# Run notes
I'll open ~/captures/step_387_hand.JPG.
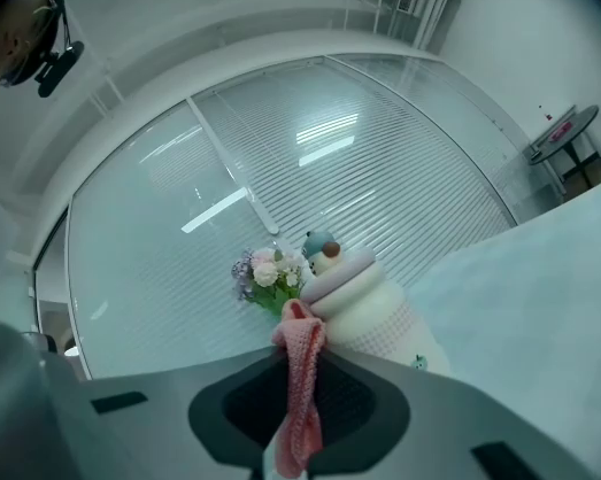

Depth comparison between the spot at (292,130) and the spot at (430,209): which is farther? the spot at (292,130)
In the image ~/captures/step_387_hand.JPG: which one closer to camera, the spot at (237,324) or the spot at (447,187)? the spot at (237,324)
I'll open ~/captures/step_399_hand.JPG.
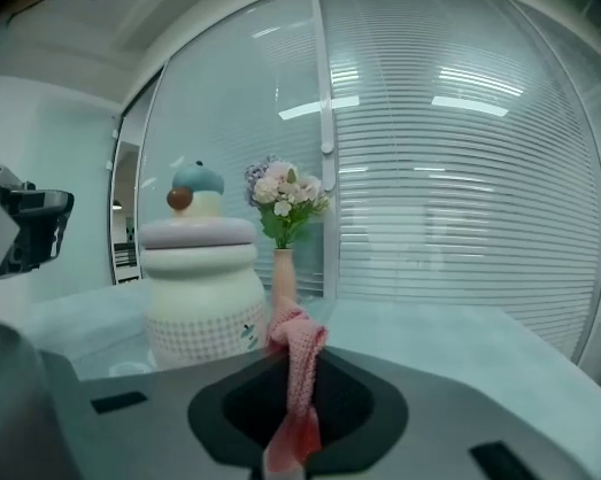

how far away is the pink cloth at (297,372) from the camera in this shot 8.0 cm
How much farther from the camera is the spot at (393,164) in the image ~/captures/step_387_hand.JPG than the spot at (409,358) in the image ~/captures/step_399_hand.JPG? 47.0 cm
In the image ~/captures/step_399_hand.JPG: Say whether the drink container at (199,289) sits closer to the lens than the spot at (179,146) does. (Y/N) Y
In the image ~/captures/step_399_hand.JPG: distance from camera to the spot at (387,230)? 39.6 cm
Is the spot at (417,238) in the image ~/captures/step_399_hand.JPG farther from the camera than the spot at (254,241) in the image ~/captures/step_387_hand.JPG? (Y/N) N
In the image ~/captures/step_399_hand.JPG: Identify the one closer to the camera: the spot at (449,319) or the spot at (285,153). the spot at (449,319)
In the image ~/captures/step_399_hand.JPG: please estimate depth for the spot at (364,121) 40.8 cm
